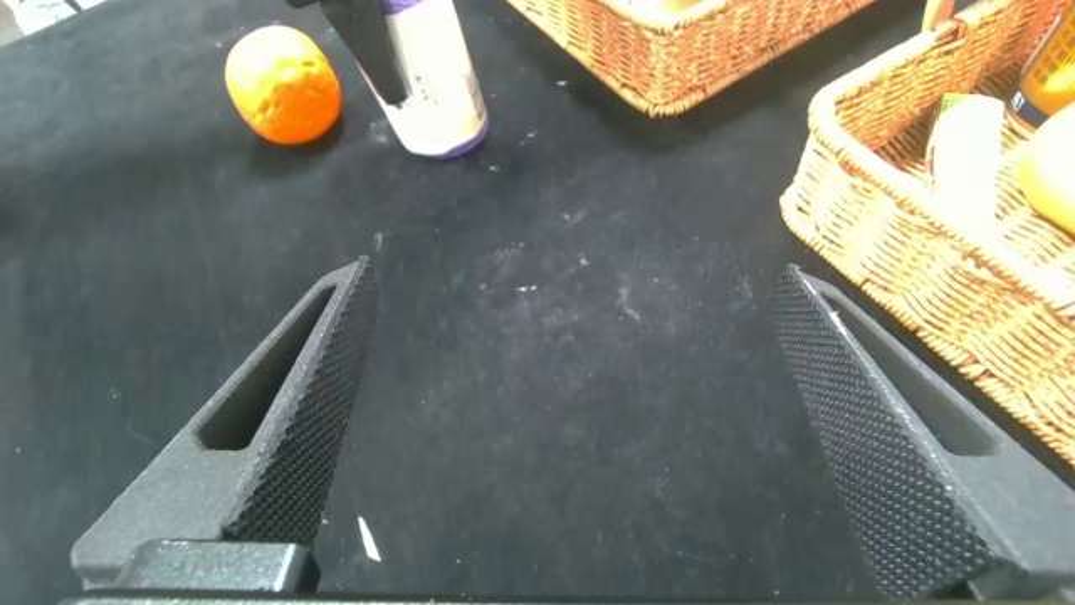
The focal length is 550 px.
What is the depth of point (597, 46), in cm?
36.9
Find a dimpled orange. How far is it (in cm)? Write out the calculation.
Position in the image: (281, 81)
Endpoints: (237, 108), (328, 62)
Size in pixels = sqrt((328 - 237)^2 + (108 - 62)^2) = 102 px
Real size ≈ 7.0 cm
Depth = focal length * real size / size in pixels = 550 * 7.0 / 102 = 37.7 cm
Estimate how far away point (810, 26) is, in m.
0.366
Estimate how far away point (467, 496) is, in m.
0.252
